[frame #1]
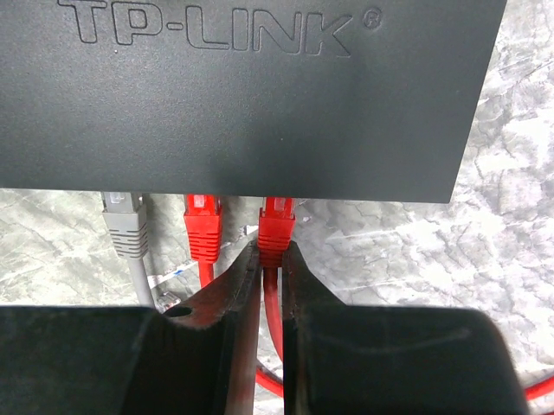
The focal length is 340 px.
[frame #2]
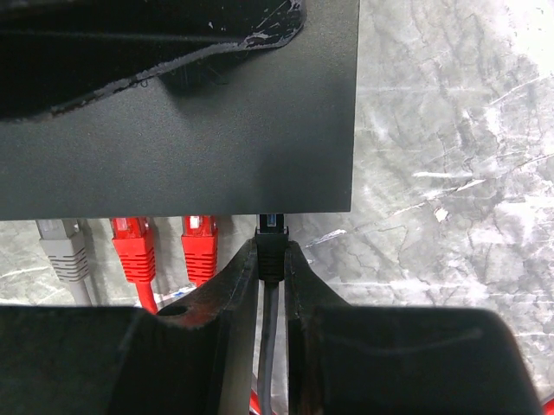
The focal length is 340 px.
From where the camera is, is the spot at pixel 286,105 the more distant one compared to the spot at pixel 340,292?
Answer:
no
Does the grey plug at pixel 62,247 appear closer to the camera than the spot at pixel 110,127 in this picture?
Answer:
no
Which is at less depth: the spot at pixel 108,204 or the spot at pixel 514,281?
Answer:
the spot at pixel 108,204
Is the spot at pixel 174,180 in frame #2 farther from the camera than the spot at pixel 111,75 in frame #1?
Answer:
yes
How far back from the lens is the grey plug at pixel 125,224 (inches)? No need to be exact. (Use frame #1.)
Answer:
5 inches
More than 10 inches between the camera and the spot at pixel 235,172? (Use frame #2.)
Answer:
no
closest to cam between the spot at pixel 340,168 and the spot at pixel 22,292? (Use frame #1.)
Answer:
the spot at pixel 340,168
